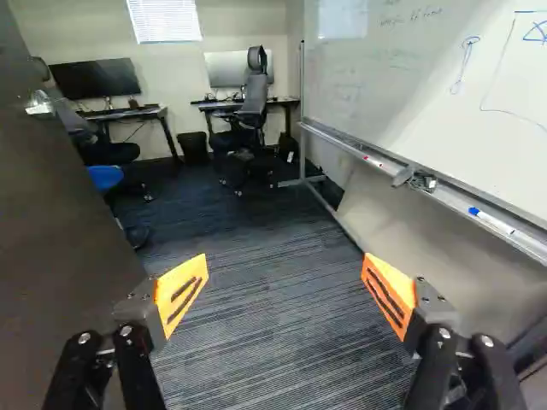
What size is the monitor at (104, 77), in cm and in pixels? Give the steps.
True size ≈ 79.8 cm
Opposite edges: (57, 82), (135, 75)
Size in the image = sqrt((135 - 57)^2 + (82 - 75)^2) = 78 px
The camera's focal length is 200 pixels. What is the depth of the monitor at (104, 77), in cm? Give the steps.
Distance = focal length * true size / size in the image = 200 * 79.8 / 78 = 204.6 cm
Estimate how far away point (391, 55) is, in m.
0.792
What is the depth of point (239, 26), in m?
2.412
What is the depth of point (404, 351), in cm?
87.1
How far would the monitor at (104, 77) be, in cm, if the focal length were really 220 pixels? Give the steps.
Distance = focal length * true size / size in the image = 220 * 79.8 / 78 = 225.1 cm
